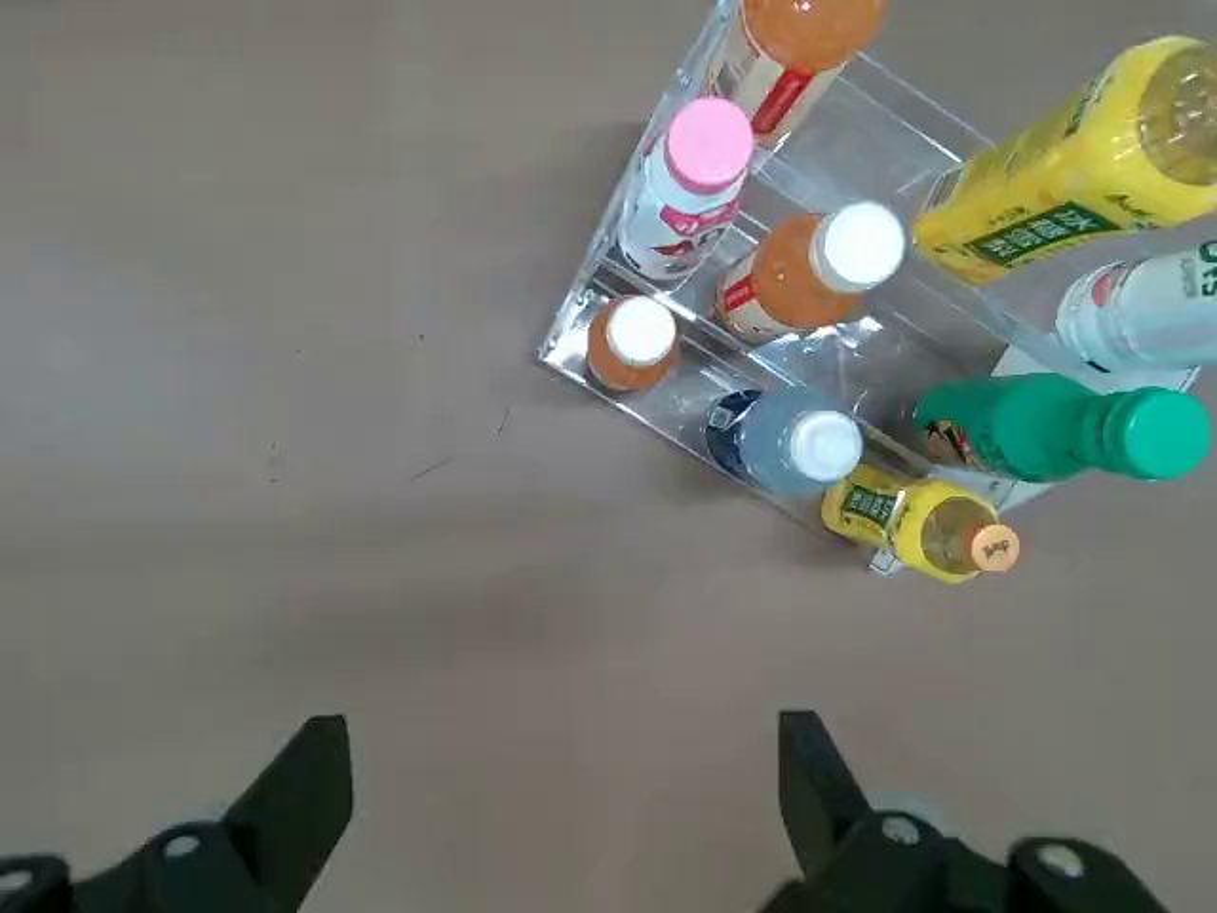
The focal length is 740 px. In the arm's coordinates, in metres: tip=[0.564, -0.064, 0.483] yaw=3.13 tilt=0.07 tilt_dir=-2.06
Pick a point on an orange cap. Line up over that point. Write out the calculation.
Orange cap: at (995, 548)
Where the gripper would land: (586, 491)
Offset right in the picture ≈ 0.239 m
Offset up in the picture ≈ -0.015 m
Picture right, in the arm's axes = (cos(yaw), sin(yaw)) = (cos(3.13), sin(3.13)) = (-1.000, 0.012)
Picture up, in the arm's axes = (-sin(yaw), cos(yaw)) = (-0.012, -1.000)
Move = offset right × picture right + offset up × picture up = 0.239 × (-1.000, 0.012) + (-0.015) × (-0.012, -1.000) = (-0.239, 0.018) m
Goal = tip + move = (0.564, -0.064) + (-0.239, 0.018) = (0.325, -0.046) m
Distance to move = √((-0.239)² + 0.018²) = 0.240 m
Already lined up (within 0.02 m)? 0.240 ≥ 0.02, so no
